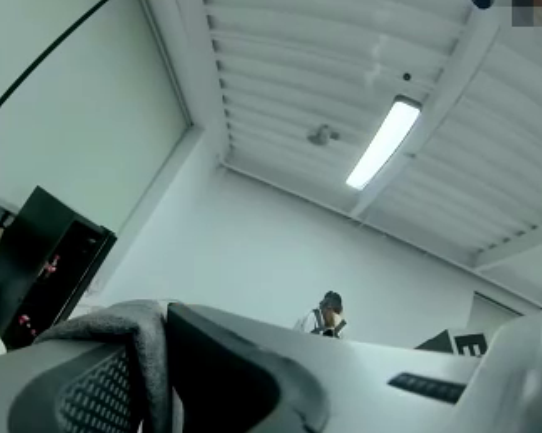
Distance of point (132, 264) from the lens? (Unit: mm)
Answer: 2358 mm.
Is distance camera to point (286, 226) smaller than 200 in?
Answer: Yep.
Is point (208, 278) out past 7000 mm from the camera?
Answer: Nope.
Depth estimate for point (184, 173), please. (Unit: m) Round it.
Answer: 2.69 m.
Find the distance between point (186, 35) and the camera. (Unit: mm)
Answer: 1647 mm.
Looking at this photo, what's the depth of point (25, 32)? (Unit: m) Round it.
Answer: 0.64 m.
